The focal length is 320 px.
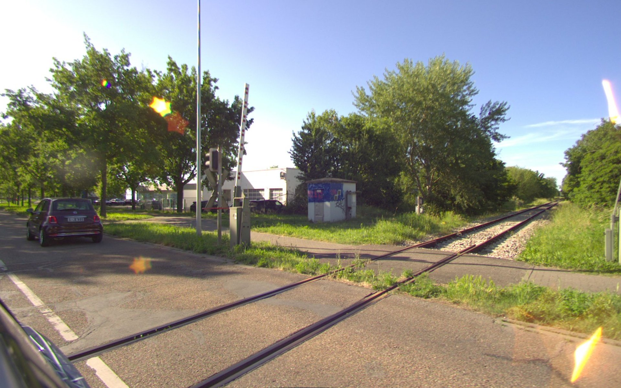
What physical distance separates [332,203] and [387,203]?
35.6 ft

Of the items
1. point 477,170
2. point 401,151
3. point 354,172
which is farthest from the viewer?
point 477,170

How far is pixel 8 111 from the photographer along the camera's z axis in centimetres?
1947

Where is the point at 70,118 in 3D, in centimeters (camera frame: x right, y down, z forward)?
(-1456, -448, 1997)

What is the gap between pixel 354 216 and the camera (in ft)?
66.4

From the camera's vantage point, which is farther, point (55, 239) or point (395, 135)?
point (395, 135)

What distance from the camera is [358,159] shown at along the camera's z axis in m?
28.3

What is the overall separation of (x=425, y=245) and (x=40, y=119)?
2111cm

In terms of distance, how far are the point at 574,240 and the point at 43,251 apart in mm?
14463

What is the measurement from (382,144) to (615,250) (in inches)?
859

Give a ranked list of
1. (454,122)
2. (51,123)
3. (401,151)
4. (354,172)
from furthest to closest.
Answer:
(454,122), (401,151), (354,172), (51,123)

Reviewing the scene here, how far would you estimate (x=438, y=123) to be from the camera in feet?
101

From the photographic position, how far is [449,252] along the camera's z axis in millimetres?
9311

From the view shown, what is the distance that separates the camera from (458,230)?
16312mm

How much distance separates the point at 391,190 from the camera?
2650 cm

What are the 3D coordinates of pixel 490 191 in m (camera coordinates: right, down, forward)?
(22.85, -0.13, 39.85)

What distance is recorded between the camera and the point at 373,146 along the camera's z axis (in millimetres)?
25506

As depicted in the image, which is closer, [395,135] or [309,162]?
[309,162]

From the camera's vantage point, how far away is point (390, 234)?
39.3 feet

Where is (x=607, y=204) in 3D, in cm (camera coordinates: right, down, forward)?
(1528, 57, 1635)

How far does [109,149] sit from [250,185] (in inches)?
1363

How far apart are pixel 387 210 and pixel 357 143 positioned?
6.60 metres

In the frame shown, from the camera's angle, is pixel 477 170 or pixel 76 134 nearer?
pixel 76 134
